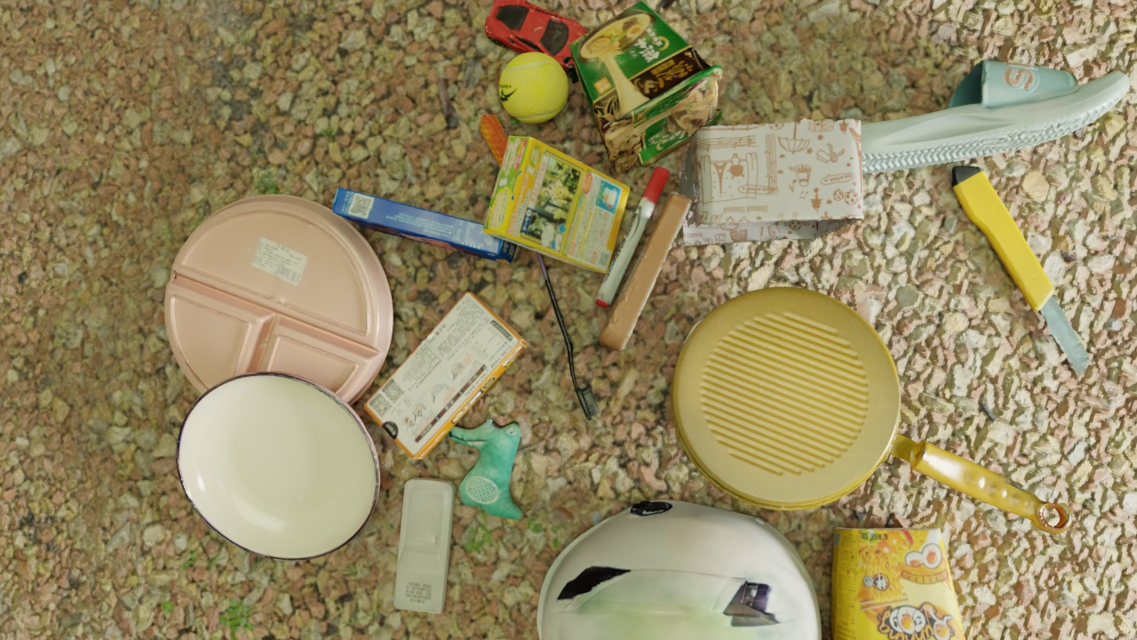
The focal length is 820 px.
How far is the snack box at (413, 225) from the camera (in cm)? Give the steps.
Edges: (333, 202), (516, 250)
Actual span ≈ 17.7 cm
Span in the image = √((516 - 333)² + (250 - 202)²) = 189 px
Depth = focal length · actual span / span in the image = 820 · 17.7 / 189 = 76.8 cm
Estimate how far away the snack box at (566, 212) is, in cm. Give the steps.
Edges: (495, 183), (620, 226)
Actual span ≈ 11.9 cm
Span in the image = √((620 - 495)² + (226 - 183)²) = 132 px
Depth = focal length · actual span / span in the image = 820 · 11.9 / 132 = 73.9 cm
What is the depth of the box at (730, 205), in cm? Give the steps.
Edges: (602, 327), (862, 182)
Actual span ≈ 25.4 cm
Span in the image = √((862 - 602)² + (327 - 182)²) = 298 px
Depth = focal length · actual span / span in the image = 820 · 25.4 / 298 = 69.9 cm
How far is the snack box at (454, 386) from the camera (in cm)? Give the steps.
Edges: (499, 317), (391, 437)
Actual span ≈ 15.4 cm
Span in the image = √((499 - 391)² + (437 - 317)²) = 161 px
Depth = focal length · actual span / span in the image = 820 · 15.4 / 161 = 78.4 cm
